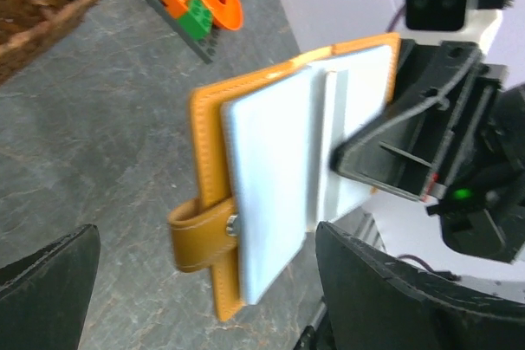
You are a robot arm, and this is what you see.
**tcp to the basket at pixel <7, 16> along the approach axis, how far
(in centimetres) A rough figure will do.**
11

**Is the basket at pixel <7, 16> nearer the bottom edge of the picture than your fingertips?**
no

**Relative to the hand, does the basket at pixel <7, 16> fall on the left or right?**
left

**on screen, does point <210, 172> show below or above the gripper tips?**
above

